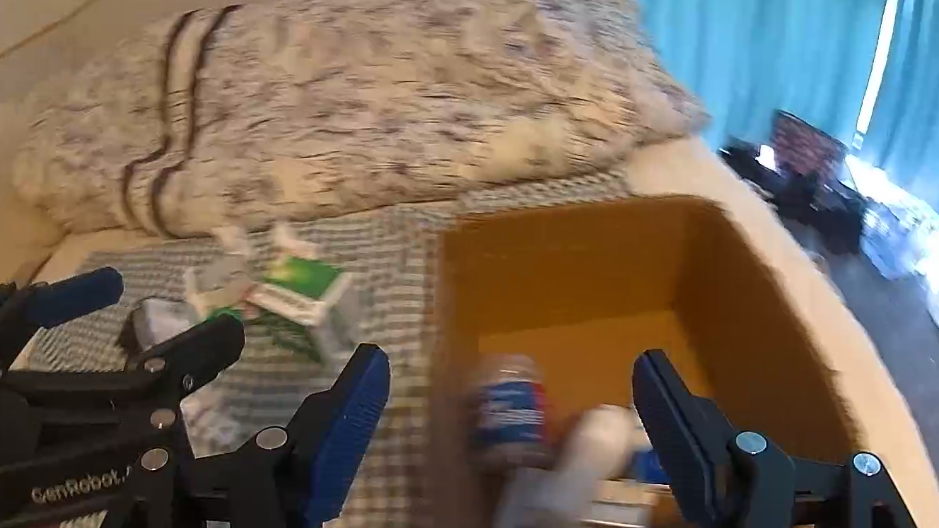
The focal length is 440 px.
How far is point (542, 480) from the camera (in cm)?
27.9
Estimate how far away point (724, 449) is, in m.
0.074
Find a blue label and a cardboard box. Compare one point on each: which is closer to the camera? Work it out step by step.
Blue label: pixel (510, 416), depth ≈ 29.8 cm
Cardboard box: pixel (577, 288), depth ≈ 39.5 cm
Comparison: 29.8 < 39.5
Closer: blue label
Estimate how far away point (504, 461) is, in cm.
29.0
